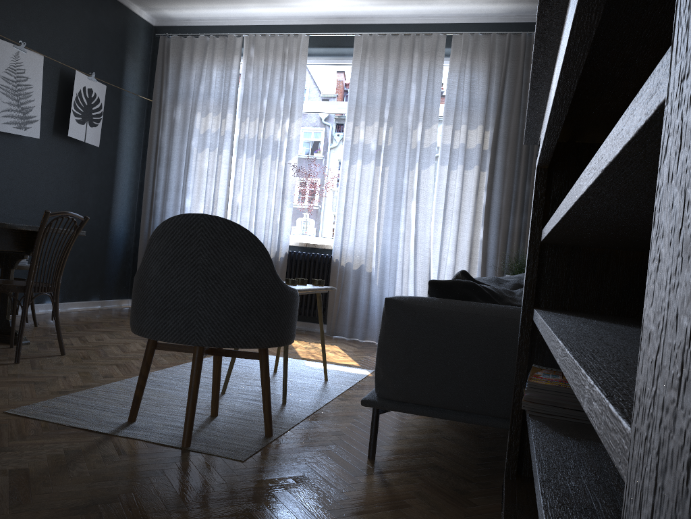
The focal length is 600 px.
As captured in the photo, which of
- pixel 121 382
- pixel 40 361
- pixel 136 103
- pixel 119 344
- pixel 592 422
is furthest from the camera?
pixel 136 103

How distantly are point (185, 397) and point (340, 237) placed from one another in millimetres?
2977

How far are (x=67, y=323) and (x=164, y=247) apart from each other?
3087 mm

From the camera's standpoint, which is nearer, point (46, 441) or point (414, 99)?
point (46, 441)

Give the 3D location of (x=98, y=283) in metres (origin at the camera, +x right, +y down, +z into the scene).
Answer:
(-2.40, 0.14, 5.82)

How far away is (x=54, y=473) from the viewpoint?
1743 mm

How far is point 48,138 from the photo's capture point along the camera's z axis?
5.03 metres

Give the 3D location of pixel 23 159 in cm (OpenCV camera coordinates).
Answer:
(-258, -88, 480)

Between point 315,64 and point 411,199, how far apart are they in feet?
6.02

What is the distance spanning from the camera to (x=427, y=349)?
201 centimetres

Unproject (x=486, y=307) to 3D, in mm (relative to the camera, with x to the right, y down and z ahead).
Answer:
(482, 132, 2049)

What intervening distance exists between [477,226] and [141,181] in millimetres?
3508

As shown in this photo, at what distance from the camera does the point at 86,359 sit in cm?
340

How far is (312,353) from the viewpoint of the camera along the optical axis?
442cm

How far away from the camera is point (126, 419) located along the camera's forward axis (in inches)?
91.2

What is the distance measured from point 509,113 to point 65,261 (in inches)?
146

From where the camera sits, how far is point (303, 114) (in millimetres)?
6031

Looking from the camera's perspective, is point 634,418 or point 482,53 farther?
point 482,53

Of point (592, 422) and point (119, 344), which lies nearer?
point (592, 422)

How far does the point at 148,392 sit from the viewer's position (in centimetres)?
278

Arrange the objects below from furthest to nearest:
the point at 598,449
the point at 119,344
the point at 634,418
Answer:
the point at 119,344 → the point at 598,449 → the point at 634,418

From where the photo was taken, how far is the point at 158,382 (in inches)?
118

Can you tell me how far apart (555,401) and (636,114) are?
3.68 ft
